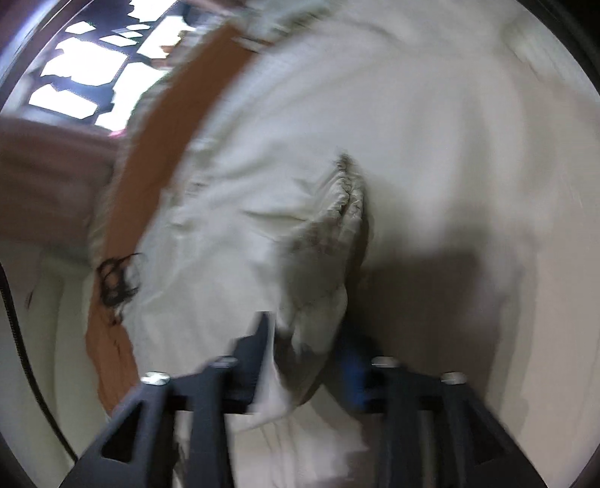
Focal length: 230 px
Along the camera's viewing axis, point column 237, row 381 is 2.8 inches out.
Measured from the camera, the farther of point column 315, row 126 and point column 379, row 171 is point column 315, row 126.
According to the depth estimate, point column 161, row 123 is 18.7 inches from the camera.
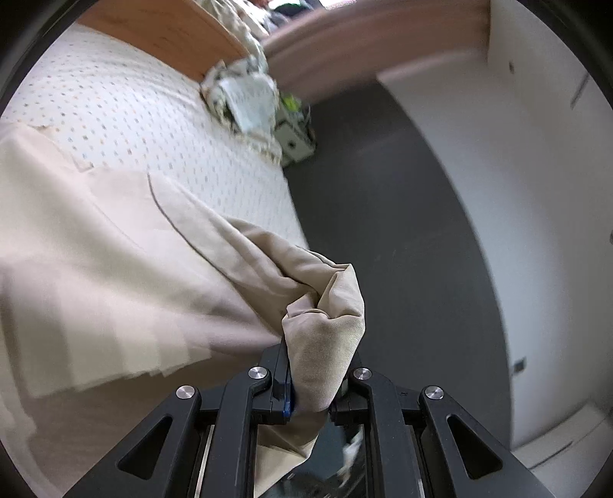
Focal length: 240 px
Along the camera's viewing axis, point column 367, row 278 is 52.5 inches out.
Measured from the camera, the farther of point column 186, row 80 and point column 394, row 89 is point column 394, row 89.
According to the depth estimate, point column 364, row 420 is 2.7 inches from the camera.
